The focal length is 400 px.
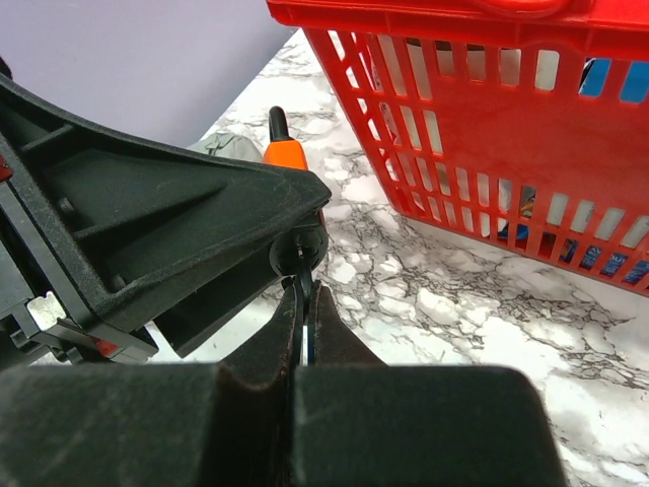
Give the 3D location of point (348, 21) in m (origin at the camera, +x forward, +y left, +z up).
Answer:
(0.190, -0.010, 0.107)

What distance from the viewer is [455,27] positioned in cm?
16.3

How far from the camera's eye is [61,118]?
12.2cm

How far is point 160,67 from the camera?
0.49 m

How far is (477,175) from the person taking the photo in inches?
10.46

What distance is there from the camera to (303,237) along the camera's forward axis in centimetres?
15.6

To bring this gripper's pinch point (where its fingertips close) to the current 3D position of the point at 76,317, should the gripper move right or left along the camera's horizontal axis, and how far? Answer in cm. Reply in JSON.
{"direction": "left", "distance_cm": 5.5}

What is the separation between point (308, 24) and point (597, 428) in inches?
12.20

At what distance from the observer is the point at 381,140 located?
11.24 inches

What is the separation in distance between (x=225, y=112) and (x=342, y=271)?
0.33 metres

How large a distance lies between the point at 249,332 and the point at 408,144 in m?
0.22

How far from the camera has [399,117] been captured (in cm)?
25.1

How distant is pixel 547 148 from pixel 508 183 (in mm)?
48

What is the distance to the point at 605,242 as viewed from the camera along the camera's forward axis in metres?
0.26

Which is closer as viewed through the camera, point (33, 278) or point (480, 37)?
point (33, 278)

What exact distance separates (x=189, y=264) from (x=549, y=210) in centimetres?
23.8

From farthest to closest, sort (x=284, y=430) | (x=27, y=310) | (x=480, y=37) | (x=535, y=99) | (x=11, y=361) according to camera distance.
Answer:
(x=535, y=99) > (x=480, y=37) > (x=11, y=361) > (x=27, y=310) > (x=284, y=430)

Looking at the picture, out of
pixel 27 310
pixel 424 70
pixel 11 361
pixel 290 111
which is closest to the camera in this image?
pixel 27 310

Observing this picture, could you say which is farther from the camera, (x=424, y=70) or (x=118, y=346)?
(x=424, y=70)

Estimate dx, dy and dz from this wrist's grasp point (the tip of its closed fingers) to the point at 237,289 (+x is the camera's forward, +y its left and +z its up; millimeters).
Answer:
(25, 33, 0)

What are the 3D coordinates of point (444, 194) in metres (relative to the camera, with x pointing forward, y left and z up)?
(0.308, -0.091, 0.040)

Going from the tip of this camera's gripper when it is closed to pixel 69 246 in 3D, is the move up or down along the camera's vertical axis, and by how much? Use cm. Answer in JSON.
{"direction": "up", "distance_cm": 2.0}

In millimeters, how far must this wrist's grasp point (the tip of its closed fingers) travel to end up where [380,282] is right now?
220

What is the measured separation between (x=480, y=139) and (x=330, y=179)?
0.23m

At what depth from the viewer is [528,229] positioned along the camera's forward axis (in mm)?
303

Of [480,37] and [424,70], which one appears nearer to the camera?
[480,37]

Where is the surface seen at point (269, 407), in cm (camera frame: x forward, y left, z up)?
(5.1, 0.7, -2.1)
